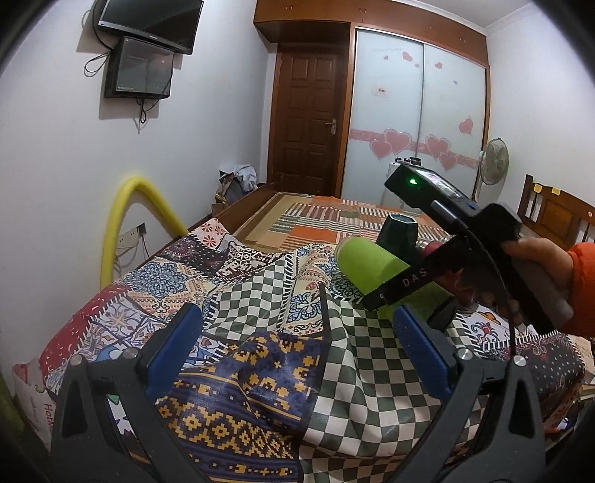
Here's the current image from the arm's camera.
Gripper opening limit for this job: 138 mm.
- What is the depth value of pixel <277, 378>? In metres, please. Number only.
= 0.16
- Which object, the spot at pixel <366, 264> or pixel <462, 188>, has more distance to the camera?
= pixel <462, 188>
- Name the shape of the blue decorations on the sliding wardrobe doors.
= They're hearts, but pink, not blue.
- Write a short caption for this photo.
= Bedroom with a patchwork-covered bed and handheld gripper
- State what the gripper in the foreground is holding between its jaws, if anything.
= The gripper's jaws are open and not holding anything.
- Distance from camera: which is greater, the yellow tube at pixel <113, 221> or pixel <435, 314>?
= yellow tube at pixel <113, 221>
- what is distance of pixel <415, 161> to the camera
In metres, please. Number only.
= 1.72
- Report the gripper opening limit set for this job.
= 138 mm
